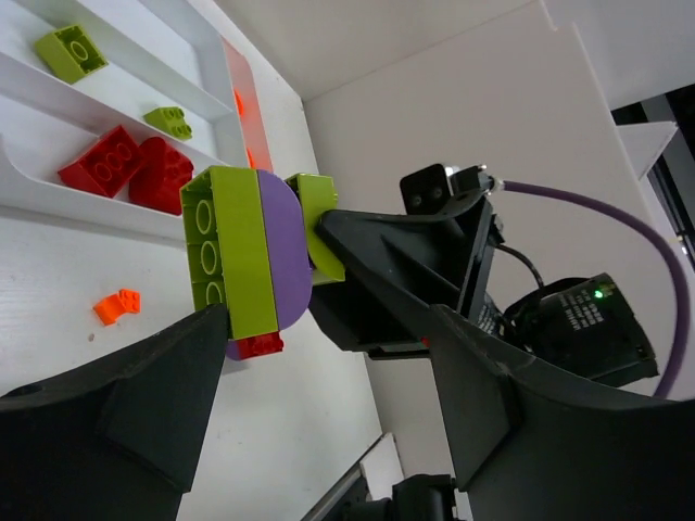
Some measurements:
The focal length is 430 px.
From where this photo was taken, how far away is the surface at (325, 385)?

59.7cm

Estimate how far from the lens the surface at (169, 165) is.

34.1cm

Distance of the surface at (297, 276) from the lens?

17.1cm

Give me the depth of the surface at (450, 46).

84.6cm

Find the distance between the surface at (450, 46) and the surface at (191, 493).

87.2cm

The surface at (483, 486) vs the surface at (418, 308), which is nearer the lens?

the surface at (483, 486)

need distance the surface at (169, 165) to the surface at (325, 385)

37.4cm

